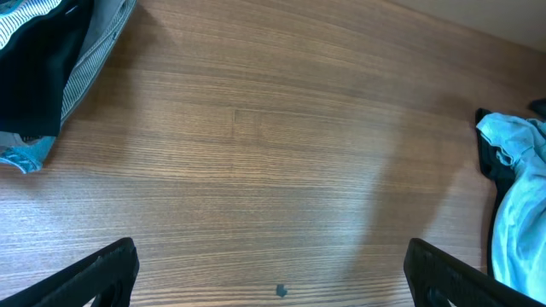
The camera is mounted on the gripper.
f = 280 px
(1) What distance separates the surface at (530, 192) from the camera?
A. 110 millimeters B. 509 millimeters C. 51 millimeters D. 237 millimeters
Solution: B
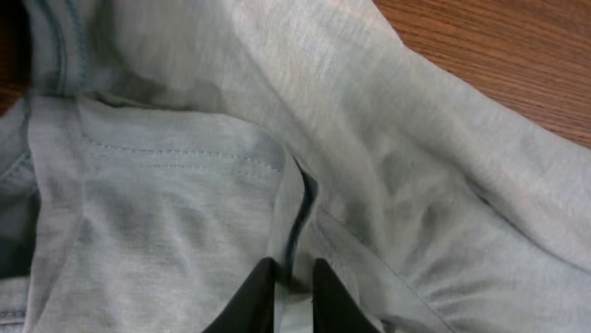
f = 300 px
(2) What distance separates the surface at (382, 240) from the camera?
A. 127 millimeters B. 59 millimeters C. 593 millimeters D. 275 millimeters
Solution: A
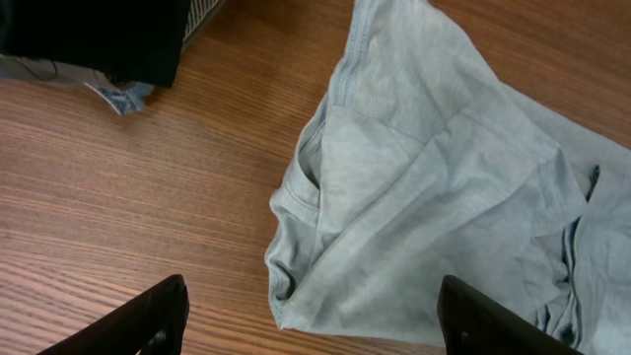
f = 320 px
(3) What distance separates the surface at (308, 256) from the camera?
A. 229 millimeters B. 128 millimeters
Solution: A
